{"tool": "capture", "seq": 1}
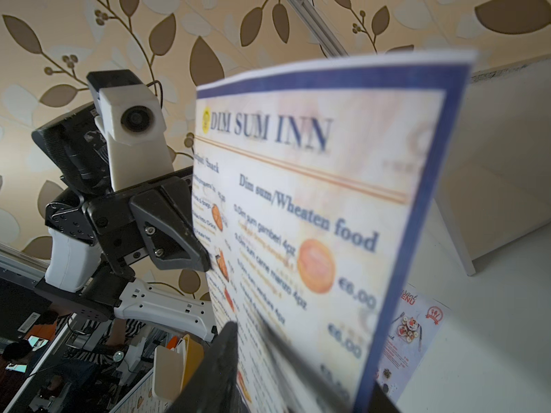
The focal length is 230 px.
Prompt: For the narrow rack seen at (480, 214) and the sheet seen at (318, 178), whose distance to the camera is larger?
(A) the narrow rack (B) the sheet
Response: A

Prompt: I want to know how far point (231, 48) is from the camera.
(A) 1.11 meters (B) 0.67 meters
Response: B

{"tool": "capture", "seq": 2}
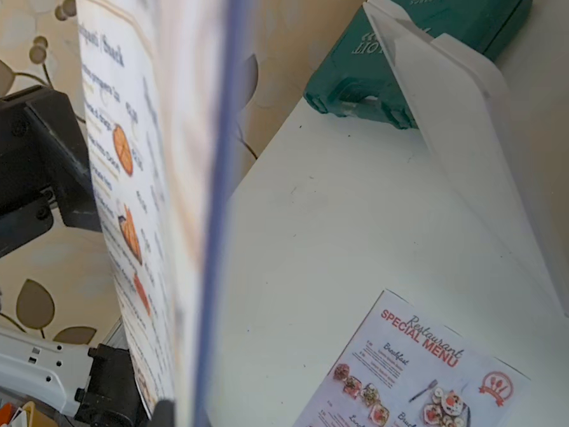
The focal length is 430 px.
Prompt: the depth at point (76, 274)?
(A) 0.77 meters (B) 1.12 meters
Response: A

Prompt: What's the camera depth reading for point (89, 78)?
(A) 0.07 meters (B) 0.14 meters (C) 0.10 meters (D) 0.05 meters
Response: B

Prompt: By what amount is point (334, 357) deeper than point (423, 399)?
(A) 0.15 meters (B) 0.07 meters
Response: B

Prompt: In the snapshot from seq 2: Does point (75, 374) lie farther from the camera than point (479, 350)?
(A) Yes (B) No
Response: A

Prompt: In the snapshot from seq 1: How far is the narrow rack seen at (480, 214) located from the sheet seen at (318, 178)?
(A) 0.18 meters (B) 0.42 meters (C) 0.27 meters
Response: B

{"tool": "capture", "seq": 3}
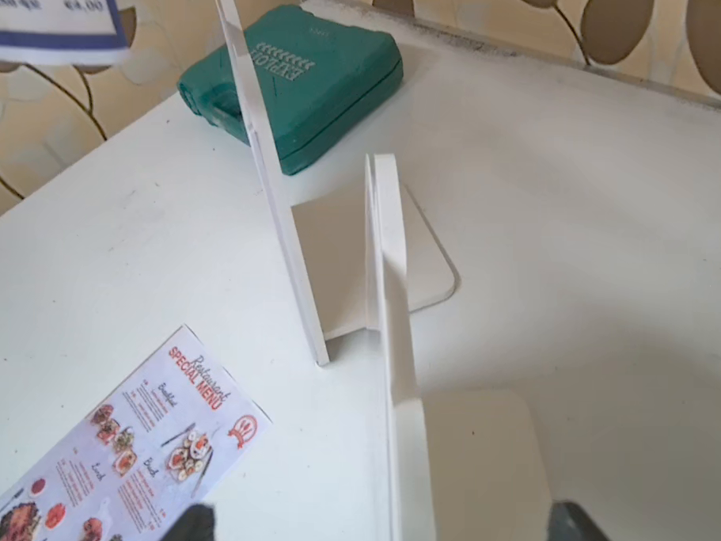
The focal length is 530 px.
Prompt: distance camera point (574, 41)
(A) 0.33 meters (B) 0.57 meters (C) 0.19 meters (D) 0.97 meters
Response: B

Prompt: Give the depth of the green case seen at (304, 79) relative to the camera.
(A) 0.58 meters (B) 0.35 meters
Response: A

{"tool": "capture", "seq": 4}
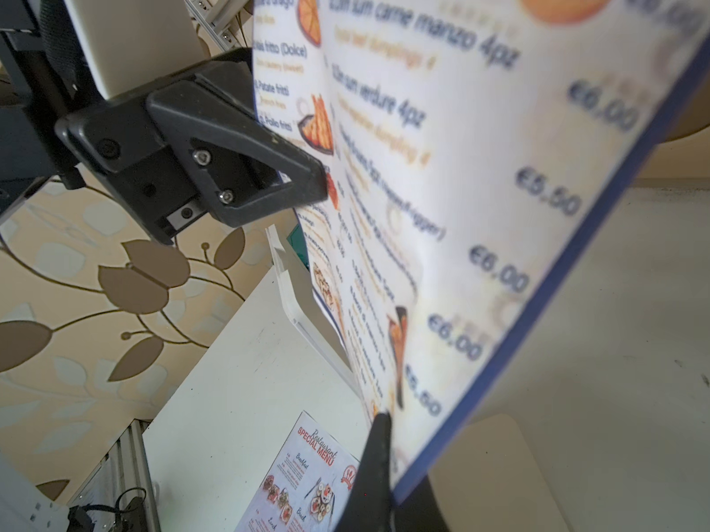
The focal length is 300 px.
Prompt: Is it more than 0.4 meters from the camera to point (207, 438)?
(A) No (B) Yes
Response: B

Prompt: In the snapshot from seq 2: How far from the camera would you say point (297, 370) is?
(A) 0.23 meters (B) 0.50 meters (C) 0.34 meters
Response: B

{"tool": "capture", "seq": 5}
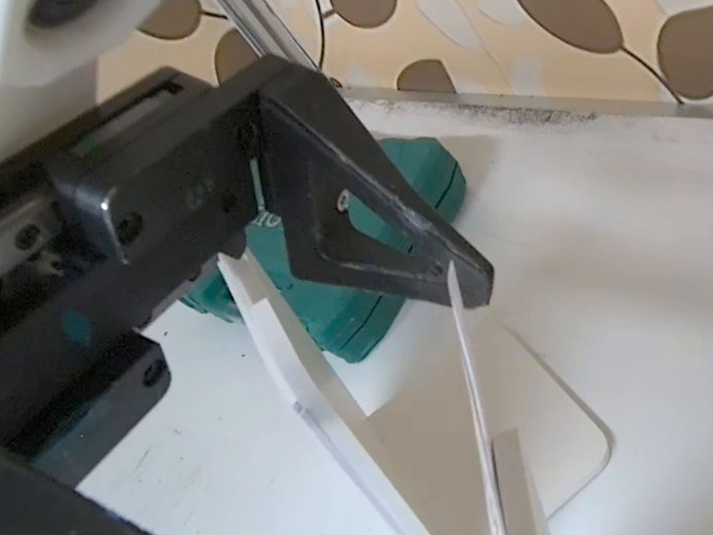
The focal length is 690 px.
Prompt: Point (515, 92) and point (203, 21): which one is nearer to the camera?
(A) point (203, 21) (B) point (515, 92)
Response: B

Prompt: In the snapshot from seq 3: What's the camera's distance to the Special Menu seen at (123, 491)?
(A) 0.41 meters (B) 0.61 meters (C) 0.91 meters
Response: A

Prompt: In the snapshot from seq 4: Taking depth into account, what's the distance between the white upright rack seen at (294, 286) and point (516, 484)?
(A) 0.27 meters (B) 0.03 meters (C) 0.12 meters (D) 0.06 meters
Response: A

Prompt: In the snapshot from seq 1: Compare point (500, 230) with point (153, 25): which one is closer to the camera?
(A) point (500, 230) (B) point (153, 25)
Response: A

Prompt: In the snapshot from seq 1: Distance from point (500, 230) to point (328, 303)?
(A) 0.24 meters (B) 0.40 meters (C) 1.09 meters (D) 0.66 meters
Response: B

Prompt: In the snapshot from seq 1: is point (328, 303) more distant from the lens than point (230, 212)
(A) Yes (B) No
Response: B

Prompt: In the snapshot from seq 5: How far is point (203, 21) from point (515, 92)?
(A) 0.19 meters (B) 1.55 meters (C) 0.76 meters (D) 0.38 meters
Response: D

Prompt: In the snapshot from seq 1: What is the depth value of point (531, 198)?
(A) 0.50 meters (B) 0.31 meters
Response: B

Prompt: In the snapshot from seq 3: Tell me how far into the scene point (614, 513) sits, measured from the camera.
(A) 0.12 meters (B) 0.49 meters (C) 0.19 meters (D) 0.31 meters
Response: D

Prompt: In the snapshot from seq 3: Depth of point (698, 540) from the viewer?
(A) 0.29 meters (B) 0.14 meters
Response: A

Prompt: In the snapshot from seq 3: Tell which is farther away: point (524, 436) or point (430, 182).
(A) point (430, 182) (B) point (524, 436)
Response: A

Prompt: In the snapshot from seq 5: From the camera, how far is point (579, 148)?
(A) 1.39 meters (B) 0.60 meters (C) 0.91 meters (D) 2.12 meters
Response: B

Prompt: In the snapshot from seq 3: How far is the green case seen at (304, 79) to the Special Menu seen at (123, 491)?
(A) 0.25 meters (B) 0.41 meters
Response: B

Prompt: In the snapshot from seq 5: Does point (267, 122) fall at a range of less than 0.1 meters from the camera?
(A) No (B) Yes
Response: A

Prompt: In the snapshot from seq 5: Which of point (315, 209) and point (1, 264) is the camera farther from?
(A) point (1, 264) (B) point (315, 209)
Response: B

